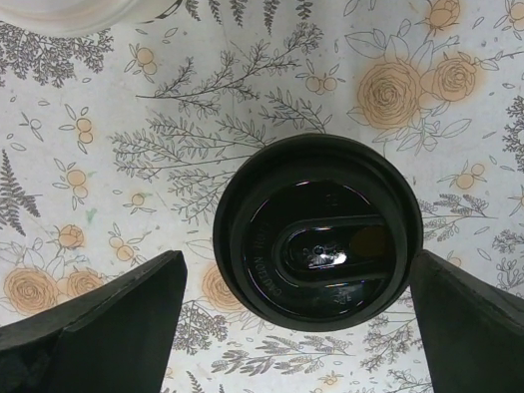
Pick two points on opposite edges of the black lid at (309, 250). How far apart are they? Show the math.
Physical size: about 8.0 cm
Edges: (280, 325), (354, 140)
Size in pixels = sqrt((354 - 280)^2 + (325 - 140)^2) = 199 px
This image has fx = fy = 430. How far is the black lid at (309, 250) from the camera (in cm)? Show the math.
Distance = focal length * physical size / size in pixels = 430 * 8.0 / 199 = 17.3 cm
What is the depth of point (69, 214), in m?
0.30
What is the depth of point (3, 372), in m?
0.06
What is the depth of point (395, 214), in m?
0.17
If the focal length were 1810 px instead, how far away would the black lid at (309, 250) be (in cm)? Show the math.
Distance = focal length * physical size / size in pixels = 1810 * 8.0 / 199 = 72.8 cm
